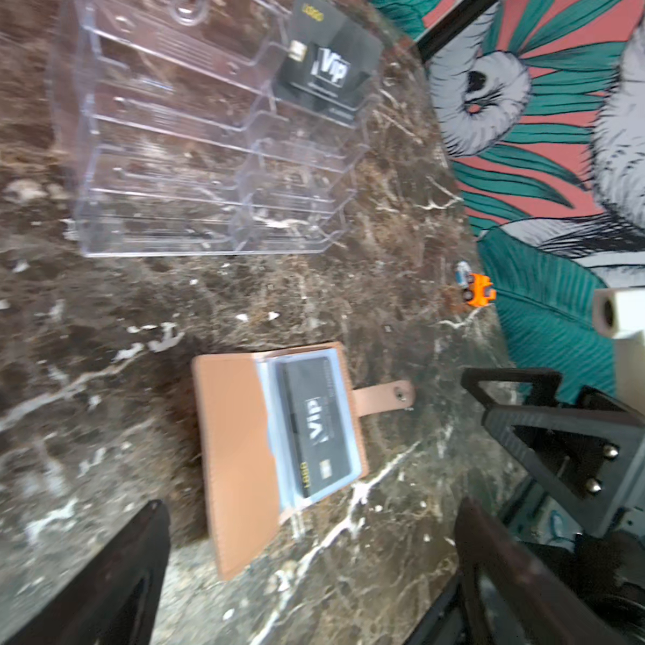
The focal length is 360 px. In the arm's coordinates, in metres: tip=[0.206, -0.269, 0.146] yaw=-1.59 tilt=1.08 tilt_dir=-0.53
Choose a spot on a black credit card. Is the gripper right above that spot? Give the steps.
Black credit card: at (314, 425)
Going straight down, the gripper lands at: (134, 499)
Offset right in the picture ≈ 0.116 m
Offset up in the picture ≈ 0.042 m
Picture right, in the arm's axes = (cos(yaw), sin(yaw)) = (cos(-1.59), sin(-1.59)) = (-0.019, -1.000)
Picture up, in the arm's axes = (-sin(yaw), cos(yaw)) = (1.000, -0.019)
Move = offset right × picture right + offset up × picture up = 0.116 × (-0.019, -1.000) + 0.042 × (1.000, -0.019) = (0.040, -0.117) m
Goal = tip + move = (0.206, -0.269) + (0.040, -0.117) = (0.246, -0.386) m
Distance to move = √(0.040² + (-0.117)²) = 0.124 m
Lined up (within 0.02 m)? 0.124 ≥ 0.02, so no
